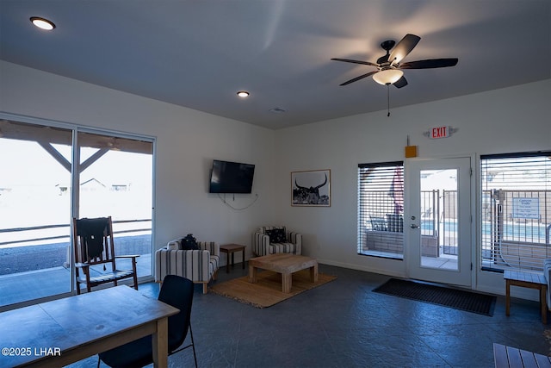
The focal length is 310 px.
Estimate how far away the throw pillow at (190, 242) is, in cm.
493.0
